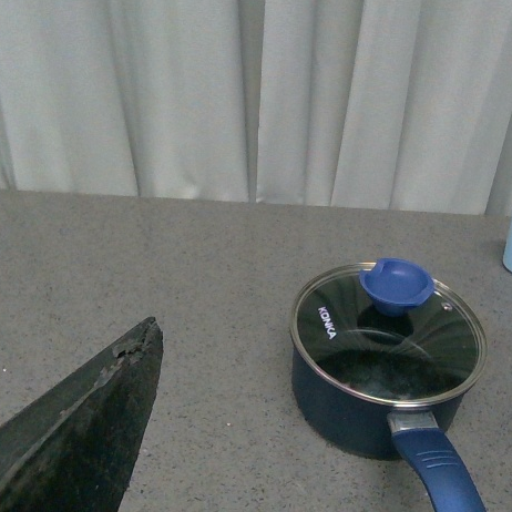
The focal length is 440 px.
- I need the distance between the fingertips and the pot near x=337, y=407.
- roughly 25.8 cm
